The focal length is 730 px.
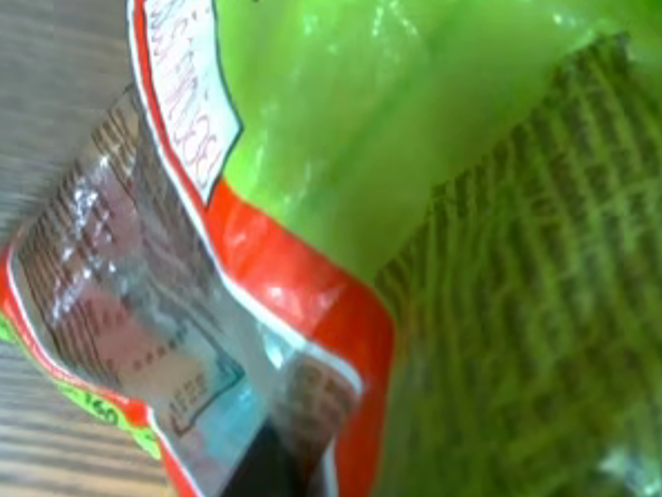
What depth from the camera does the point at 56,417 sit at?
0.618 ft

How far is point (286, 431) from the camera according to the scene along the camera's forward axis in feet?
0.262

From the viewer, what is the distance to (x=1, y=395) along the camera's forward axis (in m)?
0.184

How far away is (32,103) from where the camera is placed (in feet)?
0.517

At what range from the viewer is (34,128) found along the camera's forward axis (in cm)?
16.0

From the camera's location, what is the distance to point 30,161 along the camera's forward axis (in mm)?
162

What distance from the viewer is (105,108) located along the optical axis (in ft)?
0.525

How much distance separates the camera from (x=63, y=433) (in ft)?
0.625
